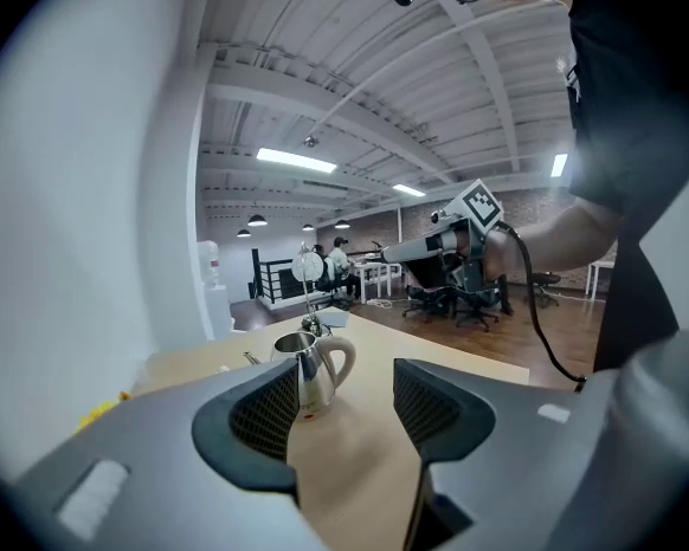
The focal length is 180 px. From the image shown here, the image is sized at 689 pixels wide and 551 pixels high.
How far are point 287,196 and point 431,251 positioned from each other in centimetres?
547.8

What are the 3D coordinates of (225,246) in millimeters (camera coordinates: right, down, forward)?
(-3584, -887, 4780)

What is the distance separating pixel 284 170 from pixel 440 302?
3737 millimetres

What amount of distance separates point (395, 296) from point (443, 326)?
1681 mm

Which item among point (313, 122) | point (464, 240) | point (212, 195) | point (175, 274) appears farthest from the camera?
point (212, 195)

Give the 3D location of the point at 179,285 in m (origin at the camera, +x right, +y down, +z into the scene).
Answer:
(-0.941, 0.055, 0.804)

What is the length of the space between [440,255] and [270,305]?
11.642 ft

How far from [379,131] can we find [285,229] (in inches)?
160.05

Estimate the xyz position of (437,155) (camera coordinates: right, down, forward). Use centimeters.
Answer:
(194.1, -251.7, 309.6)

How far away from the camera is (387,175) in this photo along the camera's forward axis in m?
4.288

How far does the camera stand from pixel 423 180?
4.186m

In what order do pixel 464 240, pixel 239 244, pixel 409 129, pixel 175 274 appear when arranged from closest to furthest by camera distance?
1. pixel 464 240
2. pixel 175 274
3. pixel 409 129
4. pixel 239 244

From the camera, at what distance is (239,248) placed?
496.0 centimetres

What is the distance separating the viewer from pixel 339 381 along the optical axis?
0.414 metres

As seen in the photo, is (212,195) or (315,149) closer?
(315,149)

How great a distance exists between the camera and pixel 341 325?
2.734 ft

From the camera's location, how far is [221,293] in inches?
60.28

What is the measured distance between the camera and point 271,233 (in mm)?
5217

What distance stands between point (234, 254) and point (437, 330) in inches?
215.84

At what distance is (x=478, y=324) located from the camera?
6.933 feet

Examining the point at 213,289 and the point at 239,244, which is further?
the point at 239,244

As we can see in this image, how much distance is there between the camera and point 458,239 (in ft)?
0.728

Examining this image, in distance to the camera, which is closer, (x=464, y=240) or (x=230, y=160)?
(x=464, y=240)
